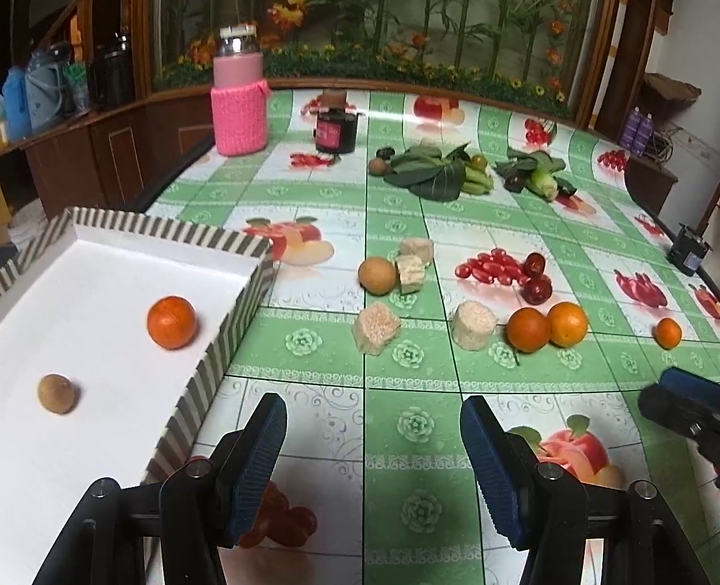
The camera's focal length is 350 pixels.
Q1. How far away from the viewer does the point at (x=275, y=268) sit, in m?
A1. 0.270 metres from the camera.

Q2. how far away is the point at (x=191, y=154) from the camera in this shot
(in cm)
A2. I'd estimate 43.5 centimetres.

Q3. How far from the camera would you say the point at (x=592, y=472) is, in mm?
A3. The point at (x=592, y=472) sits about 155 millimetres away.

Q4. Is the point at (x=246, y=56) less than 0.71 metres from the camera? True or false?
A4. True

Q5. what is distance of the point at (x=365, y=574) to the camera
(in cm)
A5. The point at (x=365, y=574) sits about 11.9 centimetres away.

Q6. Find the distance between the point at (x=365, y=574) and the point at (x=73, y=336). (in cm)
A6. Straight line: 23.8 centimetres.

